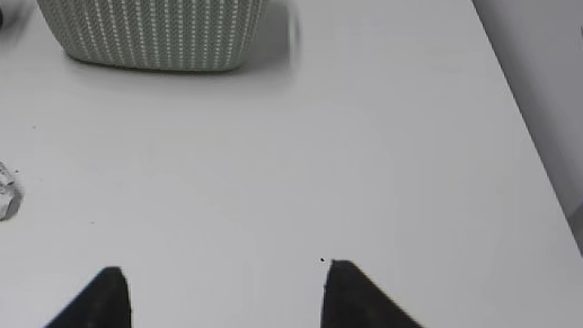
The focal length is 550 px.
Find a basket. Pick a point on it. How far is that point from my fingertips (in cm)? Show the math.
Where the fingertips would meet: pixel (229, 308), depth ≈ 12.1 cm
Basket: pixel (138, 5), depth ≈ 42.8 cm
Forward = object depth − fingertip depth = 42.8 − 12.1 = 30.7 cm
Right of the fingertips ≈ -7.4 cm
Down from the fingertips ≈ -17.0 cm
Straight-line distance = √(forward² + right² + down²) = √(30.7² + (-7.4)² + (-17.0)²) = 35.9 cm
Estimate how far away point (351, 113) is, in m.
0.473
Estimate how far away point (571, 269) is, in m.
0.388
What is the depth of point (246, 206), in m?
0.406
